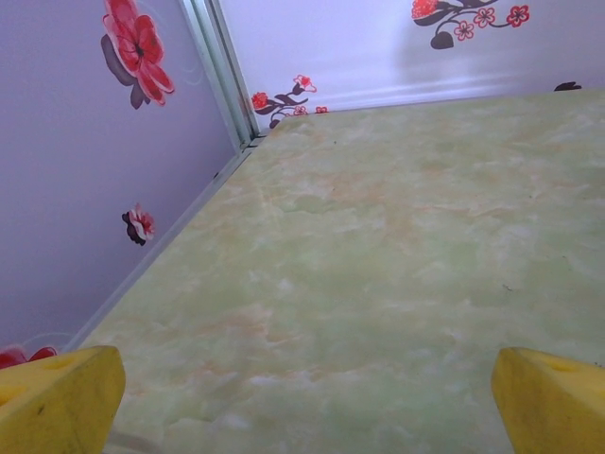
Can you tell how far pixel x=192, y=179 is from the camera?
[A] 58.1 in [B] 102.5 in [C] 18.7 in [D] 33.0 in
[C] 18.7 in
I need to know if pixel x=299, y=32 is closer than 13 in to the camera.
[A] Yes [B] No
[B] No
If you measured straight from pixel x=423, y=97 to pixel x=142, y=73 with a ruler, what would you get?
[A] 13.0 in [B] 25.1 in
[A] 13.0 in
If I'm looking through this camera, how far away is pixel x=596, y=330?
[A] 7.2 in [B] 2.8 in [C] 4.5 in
[A] 7.2 in
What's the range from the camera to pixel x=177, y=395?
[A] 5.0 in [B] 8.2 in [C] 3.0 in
[B] 8.2 in
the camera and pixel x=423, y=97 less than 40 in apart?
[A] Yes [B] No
[A] Yes
